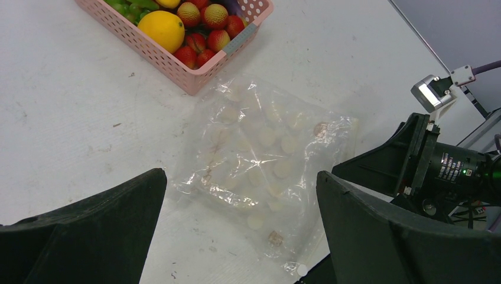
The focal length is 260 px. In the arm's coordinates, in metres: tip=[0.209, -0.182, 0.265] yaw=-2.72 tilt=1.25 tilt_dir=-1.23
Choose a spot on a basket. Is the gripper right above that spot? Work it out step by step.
Basket: at (190, 79)
Spot straight below the gripper: (204, 214)
Error right in the image: about -0.039 m
Error up in the image: about 0.186 m
Image right, in the arm's axes = (cos(yaw), sin(yaw)) = (cos(-2.72), sin(-2.72)) = (-0.912, -0.409)
Image up, in the arm's axes = (-sin(yaw), cos(yaw)) = (0.409, -0.912)
Move = error right * image right + error up * image up = -0.039 * (-0.912, -0.409) + 0.186 * (0.409, -0.912) = (0.112, -0.154) m
New position = tip + move = (0.209, -0.182) + (0.112, -0.154) = (0.321, -0.336) m
Length of the move = sqrt(0.112^2 + (-0.154)^2) = 0.190 m
Lined up (within 0.02 m)? 0.190 >= 0.02, so no
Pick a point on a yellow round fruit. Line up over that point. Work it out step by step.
Yellow round fruit: at (160, 23)
Spot straight below the gripper: (204, 214)
Error right in the image: about -0.091 m
Error up in the image: about 0.267 m
Image right, in the arm's axes = (cos(yaw), sin(yaw)) = (cos(-2.72), sin(-2.72)) = (-0.912, -0.409)
Image up, in the arm's axes = (-sin(yaw), cos(yaw)) = (0.409, -0.912)
Move = error right * image right + error up * image up = -0.091 * (-0.912, -0.409) + 0.267 * (0.409, -0.912) = (0.192, -0.206) m
New position = tip + move = (0.209, -0.182) + (0.192, -0.206) = (0.401, -0.388) m
Length of the move = sqrt(0.192^2 + (-0.206)^2) = 0.282 m
Lined up already (within 0.02 m)? 0.282 >= 0.02, so no
